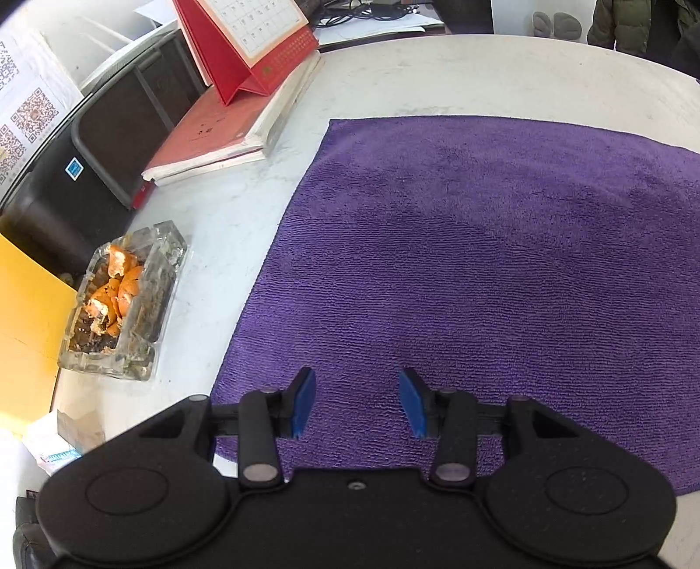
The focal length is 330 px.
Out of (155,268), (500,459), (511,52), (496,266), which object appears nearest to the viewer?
(500,459)

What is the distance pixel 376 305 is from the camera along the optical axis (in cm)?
19.0

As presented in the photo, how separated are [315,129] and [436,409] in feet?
0.991

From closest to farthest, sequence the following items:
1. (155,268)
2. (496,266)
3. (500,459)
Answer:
(500,459)
(496,266)
(155,268)

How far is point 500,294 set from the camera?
6.78 inches

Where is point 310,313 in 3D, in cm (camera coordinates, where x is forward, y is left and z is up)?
(19.9, 2.9, -0.7)

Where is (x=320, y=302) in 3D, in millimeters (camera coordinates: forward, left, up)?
(201, 22, -1)

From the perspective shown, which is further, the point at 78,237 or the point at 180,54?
the point at 180,54

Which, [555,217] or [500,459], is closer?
[500,459]

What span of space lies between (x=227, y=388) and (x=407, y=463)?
117 mm

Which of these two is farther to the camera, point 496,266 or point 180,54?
point 180,54

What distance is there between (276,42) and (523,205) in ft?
1.152

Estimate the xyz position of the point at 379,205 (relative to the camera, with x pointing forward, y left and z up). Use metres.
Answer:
(0.225, -0.015, 0.068)

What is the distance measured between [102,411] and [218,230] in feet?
0.653

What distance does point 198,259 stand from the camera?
0.845 feet

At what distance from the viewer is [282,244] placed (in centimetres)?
23.2

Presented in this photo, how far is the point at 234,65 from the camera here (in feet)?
1.019

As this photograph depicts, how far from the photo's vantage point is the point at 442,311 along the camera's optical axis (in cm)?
17.8

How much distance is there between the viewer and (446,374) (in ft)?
0.530

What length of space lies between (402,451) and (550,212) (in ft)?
0.575

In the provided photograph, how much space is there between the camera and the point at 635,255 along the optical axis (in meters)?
0.156

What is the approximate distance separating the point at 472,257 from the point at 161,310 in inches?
9.26

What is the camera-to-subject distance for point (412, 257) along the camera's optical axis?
198 mm
